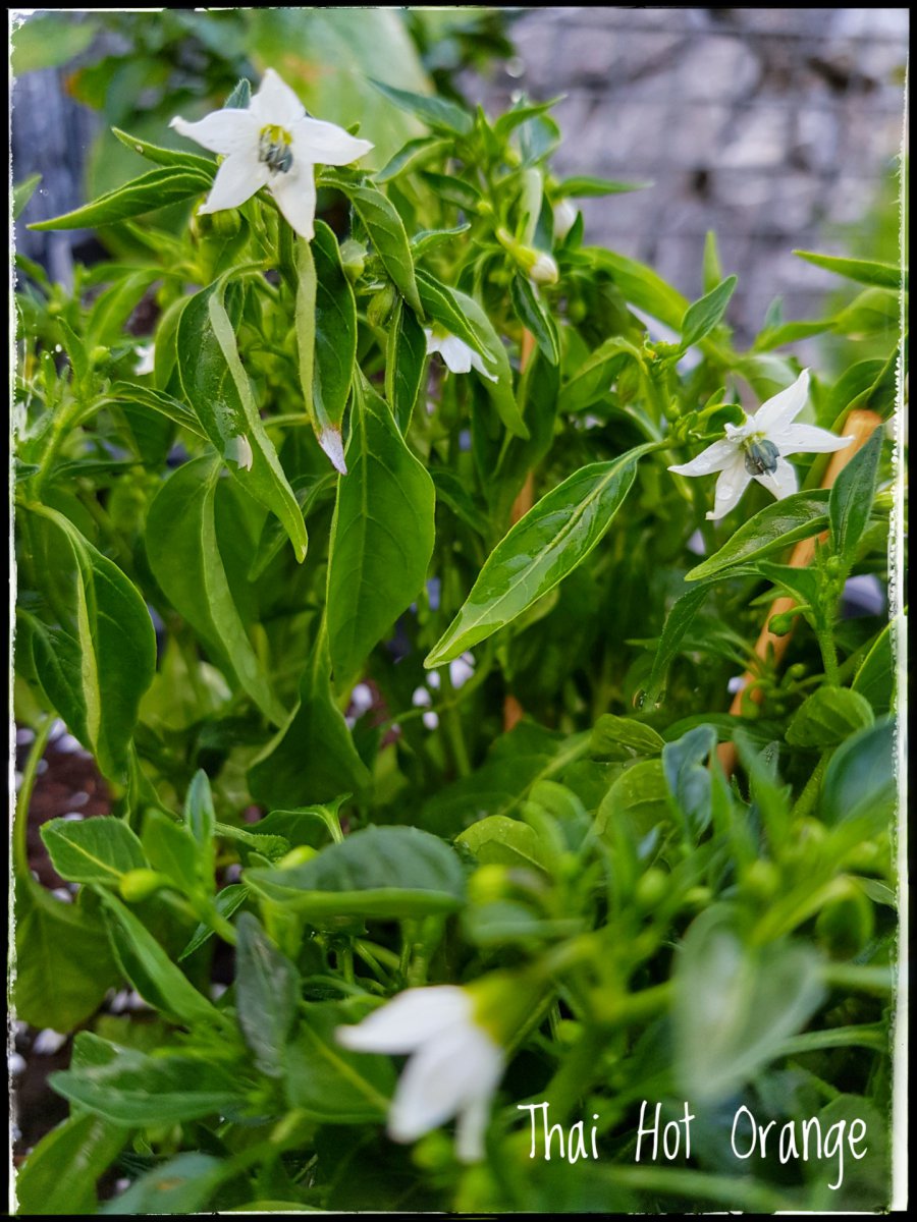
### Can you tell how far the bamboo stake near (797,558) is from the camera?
About 8.1 inches

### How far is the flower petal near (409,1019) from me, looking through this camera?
About 4.9 inches

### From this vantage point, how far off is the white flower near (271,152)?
About 6.4 inches

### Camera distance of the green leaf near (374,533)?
About 7.4 inches

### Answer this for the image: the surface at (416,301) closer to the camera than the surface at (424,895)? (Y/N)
N

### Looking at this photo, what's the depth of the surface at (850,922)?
About 5.5 inches

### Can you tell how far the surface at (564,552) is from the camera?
About 7.0 inches

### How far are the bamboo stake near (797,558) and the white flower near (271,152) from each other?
About 3.4 inches

